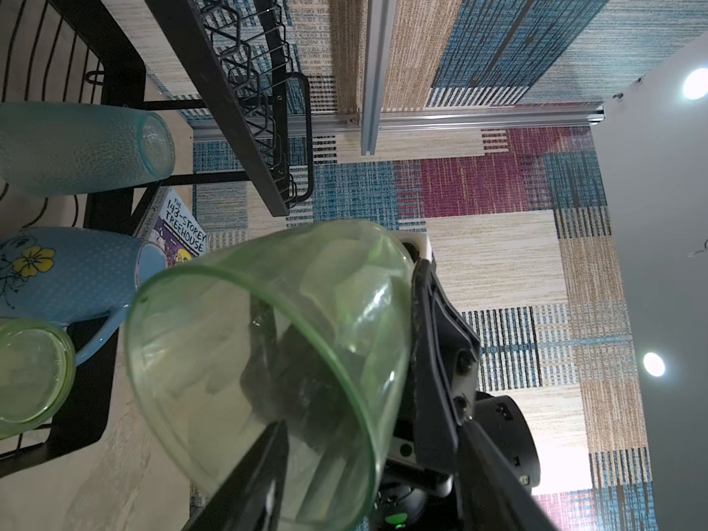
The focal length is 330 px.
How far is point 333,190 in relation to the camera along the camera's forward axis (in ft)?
2.483

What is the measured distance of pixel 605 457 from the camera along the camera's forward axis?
0.689 m

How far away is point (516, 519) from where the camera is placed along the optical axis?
0.198 feet

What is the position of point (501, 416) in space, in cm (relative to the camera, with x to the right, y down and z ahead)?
(10.3, 9.9, 22.7)

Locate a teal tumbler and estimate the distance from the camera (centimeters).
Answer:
(80,147), 29.0 centimeters

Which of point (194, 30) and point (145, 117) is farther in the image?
point (145, 117)

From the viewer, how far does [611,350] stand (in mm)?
704

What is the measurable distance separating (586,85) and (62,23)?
86.0 cm

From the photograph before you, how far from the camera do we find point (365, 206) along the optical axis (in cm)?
75.1

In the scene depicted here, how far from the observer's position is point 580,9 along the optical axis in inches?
18.16

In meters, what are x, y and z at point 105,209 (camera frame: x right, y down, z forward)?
(-0.280, -0.061, 0.391)

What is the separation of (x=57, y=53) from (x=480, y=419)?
0.537 meters

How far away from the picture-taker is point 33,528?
342mm

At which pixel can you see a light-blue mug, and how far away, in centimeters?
(67, 271), 28.6 centimeters

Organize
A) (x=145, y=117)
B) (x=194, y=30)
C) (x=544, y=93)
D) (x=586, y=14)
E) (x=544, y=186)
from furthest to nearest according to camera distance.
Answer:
(x=544, y=186), (x=544, y=93), (x=586, y=14), (x=145, y=117), (x=194, y=30)

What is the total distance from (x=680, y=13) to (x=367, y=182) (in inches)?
23.19

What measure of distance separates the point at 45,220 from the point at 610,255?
97.9cm

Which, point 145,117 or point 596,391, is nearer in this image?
point 145,117

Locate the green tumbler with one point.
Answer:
(267, 354)

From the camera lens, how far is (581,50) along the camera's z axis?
54.8cm
